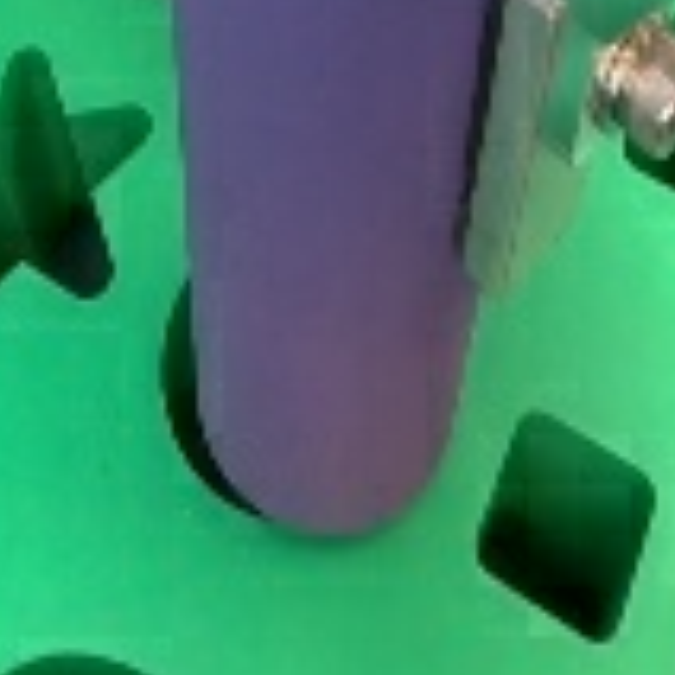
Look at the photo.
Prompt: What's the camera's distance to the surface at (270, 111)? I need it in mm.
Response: 129 mm.

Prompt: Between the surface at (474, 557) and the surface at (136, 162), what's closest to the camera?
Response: The surface at (474, 557).

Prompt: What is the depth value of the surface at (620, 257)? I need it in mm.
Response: 206 mm.

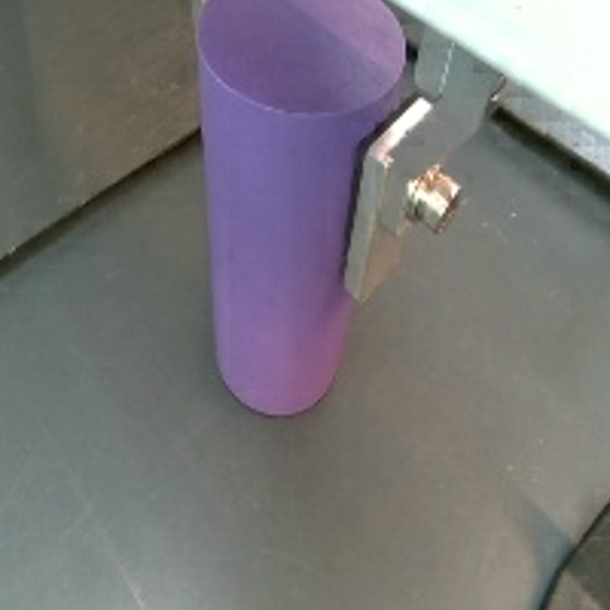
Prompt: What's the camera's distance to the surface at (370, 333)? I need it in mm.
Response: 200 mm.

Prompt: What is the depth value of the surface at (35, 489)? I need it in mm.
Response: 156 mm.

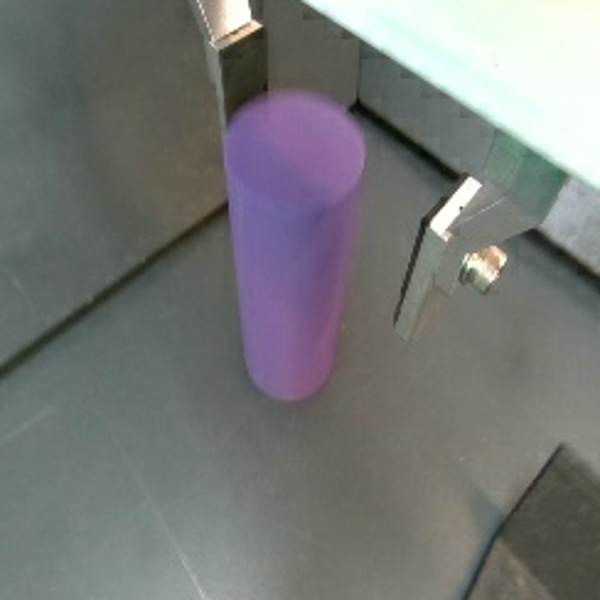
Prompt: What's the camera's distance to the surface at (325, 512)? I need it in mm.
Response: 174 mm.

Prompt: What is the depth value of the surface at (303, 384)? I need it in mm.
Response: 190 mm.

